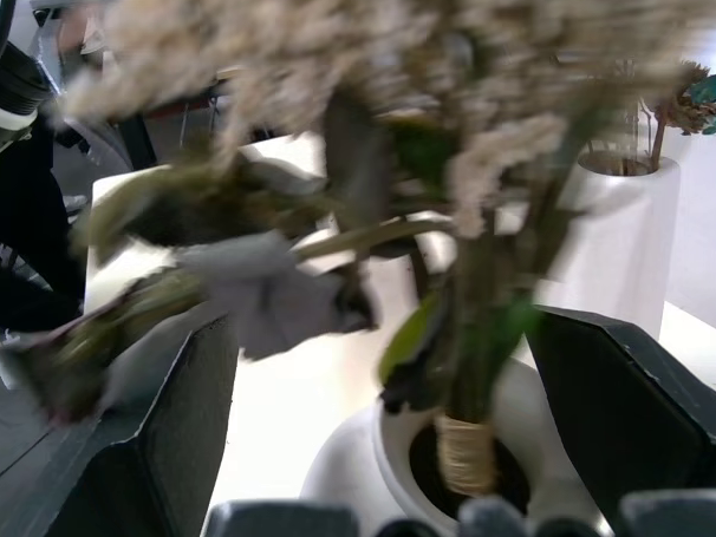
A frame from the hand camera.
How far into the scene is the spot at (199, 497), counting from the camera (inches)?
2.9 in
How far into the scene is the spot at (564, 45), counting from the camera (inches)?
2.7 in
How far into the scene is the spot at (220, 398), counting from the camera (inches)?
3.4 in
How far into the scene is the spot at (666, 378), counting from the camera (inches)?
2.6 in
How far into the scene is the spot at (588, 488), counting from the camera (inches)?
3.2 in
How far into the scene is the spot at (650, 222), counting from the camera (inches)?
7.5 in
